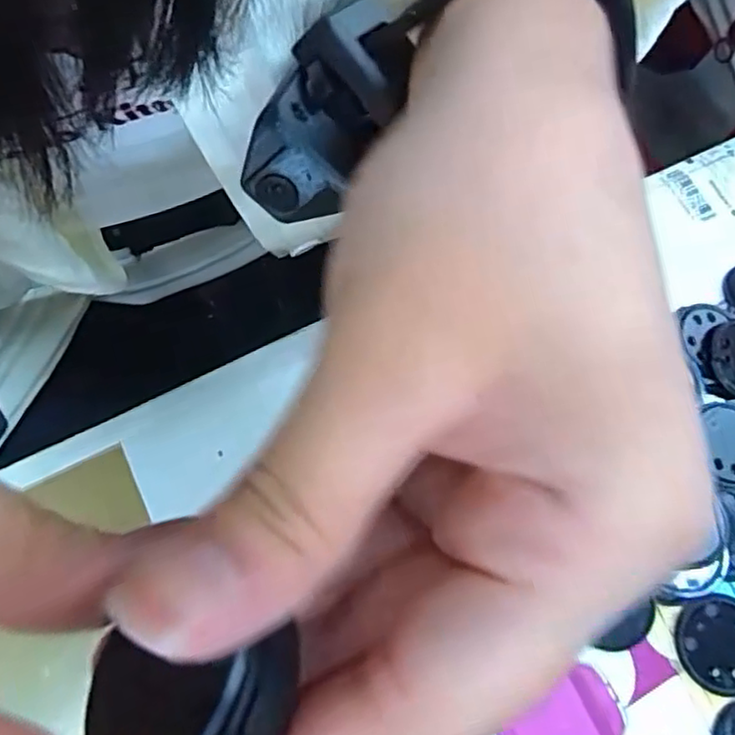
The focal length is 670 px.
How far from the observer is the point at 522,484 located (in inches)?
3.37

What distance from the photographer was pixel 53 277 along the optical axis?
20.6cm

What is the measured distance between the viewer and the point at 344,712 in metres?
0.09

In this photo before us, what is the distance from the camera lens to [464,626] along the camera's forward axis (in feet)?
0.28

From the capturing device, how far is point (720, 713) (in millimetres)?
227

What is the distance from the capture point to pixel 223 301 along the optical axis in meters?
0.30

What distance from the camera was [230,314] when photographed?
303 millimetres

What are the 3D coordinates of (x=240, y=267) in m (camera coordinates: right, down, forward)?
(-0.059, -0.047, 0.301)

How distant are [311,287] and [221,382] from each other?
78 mm

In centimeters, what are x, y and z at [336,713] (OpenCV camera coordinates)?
(-0.4, 4.2, 8.8)

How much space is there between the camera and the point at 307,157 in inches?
6.25

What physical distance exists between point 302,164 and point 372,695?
118 mm

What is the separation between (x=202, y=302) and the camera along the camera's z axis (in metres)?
0.30

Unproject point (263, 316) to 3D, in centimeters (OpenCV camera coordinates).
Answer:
(-4.9, -2.6, 30.6)

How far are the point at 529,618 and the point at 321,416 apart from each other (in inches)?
1.34
